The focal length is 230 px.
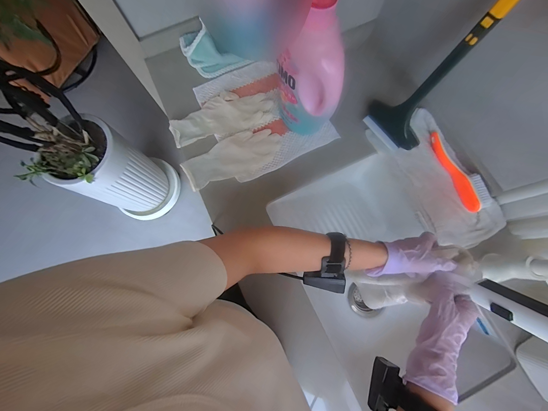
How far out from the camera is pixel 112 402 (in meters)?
0.124

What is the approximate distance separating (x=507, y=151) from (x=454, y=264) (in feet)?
0.947

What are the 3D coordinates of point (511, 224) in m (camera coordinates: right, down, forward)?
(0.511, 0.041, 0.500)

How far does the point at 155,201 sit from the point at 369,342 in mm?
1170

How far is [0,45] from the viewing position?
1.909ft

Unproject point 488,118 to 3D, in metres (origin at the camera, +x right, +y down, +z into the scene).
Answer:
(0.432, -0.176, 0.467)

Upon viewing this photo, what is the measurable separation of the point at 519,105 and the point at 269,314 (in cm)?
61.7

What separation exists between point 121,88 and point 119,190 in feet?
3.656

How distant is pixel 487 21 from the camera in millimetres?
341

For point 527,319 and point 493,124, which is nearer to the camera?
point 527,319

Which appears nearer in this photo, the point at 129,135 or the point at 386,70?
the point at 386,70

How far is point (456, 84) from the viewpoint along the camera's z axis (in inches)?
19.06

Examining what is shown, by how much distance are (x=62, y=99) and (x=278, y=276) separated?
3.094ft

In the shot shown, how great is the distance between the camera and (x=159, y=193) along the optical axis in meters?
1.240

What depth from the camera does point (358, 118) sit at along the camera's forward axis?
0.625 metres

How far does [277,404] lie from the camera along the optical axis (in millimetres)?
206

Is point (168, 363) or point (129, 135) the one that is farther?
point (129, 135)

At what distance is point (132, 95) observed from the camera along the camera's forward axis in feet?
5.720

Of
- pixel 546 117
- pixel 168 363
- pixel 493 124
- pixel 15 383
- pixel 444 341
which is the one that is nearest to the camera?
pixel 15 383

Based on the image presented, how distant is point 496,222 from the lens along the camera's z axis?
1.605 feet

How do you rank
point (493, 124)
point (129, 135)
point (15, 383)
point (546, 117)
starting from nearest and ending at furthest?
point (15, 383)
point (546, 117)
point (493, 124)
point (129, 135)

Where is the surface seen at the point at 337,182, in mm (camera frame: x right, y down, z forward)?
(176, -63, 641)

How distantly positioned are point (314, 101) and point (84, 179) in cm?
85.6
